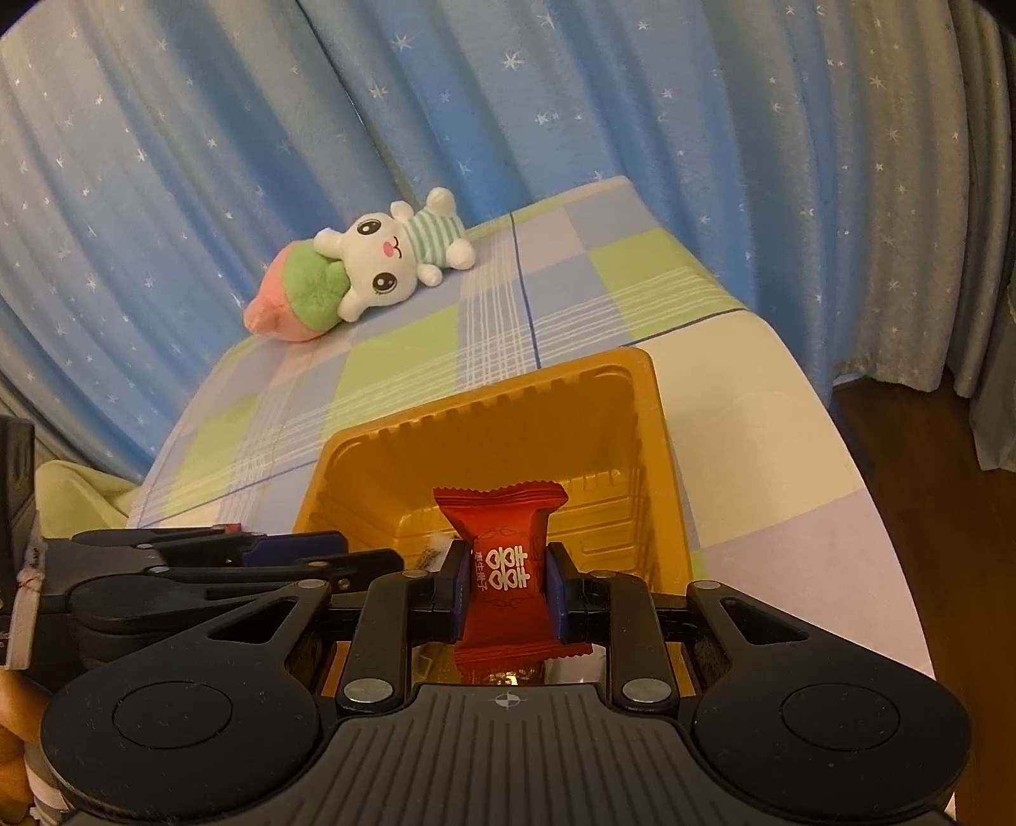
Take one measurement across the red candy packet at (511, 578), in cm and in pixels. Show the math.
Physical span ≈ 5.4 cm
Edge pixels: (497, 490), (525, 665)
Apparent span = √((525 − 497)² + (665 − 490)²) = 177 px
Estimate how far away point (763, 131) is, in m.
0.567
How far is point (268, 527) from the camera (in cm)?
38.6
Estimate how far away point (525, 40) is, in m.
0.493
